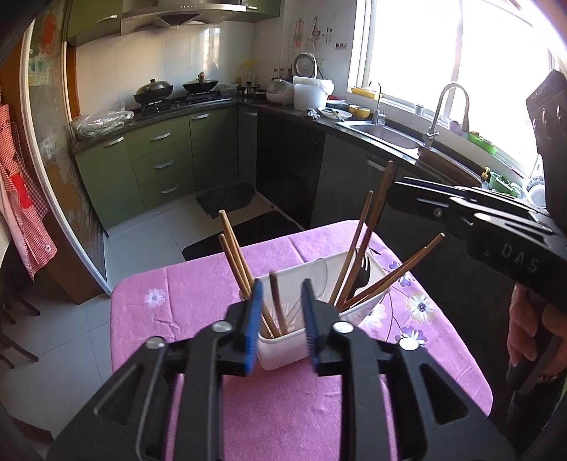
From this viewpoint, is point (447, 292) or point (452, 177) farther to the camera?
point (447, 292)

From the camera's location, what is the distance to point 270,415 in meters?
0.215

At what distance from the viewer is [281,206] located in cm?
159.6

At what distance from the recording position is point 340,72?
1.251 meters

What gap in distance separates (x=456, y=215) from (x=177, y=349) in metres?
0.139

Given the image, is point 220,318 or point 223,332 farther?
point 220,318

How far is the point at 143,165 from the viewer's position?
128.5 cm

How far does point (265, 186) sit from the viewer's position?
167.1 cm

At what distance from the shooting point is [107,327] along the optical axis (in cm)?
86.3

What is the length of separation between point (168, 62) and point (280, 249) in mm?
1980

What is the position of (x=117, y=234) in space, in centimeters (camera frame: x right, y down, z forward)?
(-133.3, 1.1, 141.7)

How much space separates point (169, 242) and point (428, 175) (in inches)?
61.91

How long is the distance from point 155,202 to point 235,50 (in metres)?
1.670

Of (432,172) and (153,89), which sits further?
(153,89)

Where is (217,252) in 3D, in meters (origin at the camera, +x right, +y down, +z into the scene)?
(-0.416, 0.129, 1.382)

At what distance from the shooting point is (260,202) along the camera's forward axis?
180.4 cm

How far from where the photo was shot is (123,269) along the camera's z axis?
1.187 meters

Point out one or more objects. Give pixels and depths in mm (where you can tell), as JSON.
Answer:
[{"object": "black fork", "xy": [363, 272]}, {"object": "dark chopstick", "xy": [276, 302]}, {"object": "pink flowered tablecloth", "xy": [184, 298], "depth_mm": 342}, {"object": "white rectangular holder", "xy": [297, 282]}, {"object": "sink", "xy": [386, 133], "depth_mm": 1075}]
